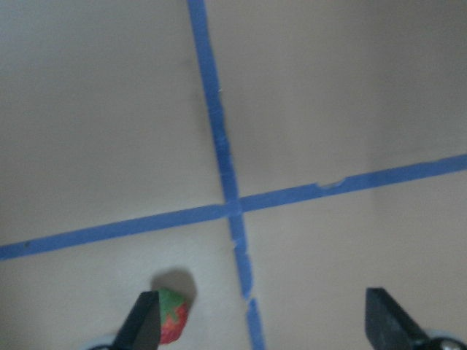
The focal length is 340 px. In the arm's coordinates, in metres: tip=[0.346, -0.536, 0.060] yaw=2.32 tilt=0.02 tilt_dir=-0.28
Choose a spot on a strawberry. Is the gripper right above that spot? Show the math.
Strawberry: pixel (174, 321)
Going straight down, the gripper lands at: (255, 254)
Gap right in the picture ≈ -0.050 m
Gap up in the picture ≈ -0.032 m
Picture right, in the arm's axes = (cos(yaw), sin(yaw)) = (cos(2.32), sin(2.32)) = (-0.681, 0.732)
Picture up, in the arm's axes = (-sin(yaw), cos(yaw)) = (-0.732, -0.681)
Move = gap right * picture right + gap up * picture up = -0.050 * (-0.681, 0.732) + (-0.032) * (-0.732, -0.681) = (0.057, -0.015) m
Goal = tip + move = (0.346, -0.536) + (0.057, -0.015) = (0.403, -0.551) m
Length of the move = sqrt(0.057^2 + (-0.015)^2) = 0.059 m
Lined up (within 0.02 m)? 0.059 >= 0.02, so no
